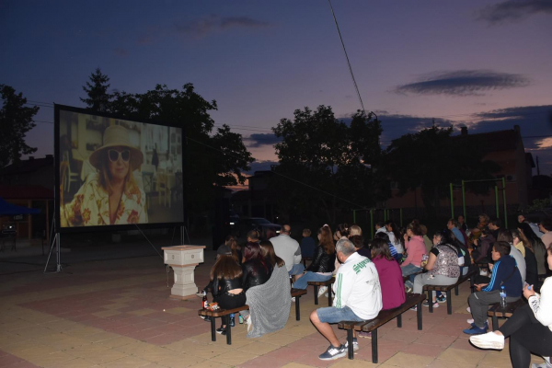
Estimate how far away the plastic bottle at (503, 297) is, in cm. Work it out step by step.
Edges: (502, 285), (503, 308)
Physical size ≈ 27.6 cm
Apparent size = √((503 - 502)² + (308 - 285)²) = 23 px
Focal length ≈ 450 px
Distance from the camera = focal length × physical size / apparent size = 450 × 27.6 / 23 = 540.0 cm
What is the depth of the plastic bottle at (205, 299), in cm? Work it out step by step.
Edges: (204, 289), (205, 308)
Physical size ≈ 27.0 cm
Apparent size = √((205 - 204)² + (308 - 289)²) = 19 px
Distance from the camera = focal length × physical size / apparent size = 450 × 27.0 / 19 = 639.5 cm
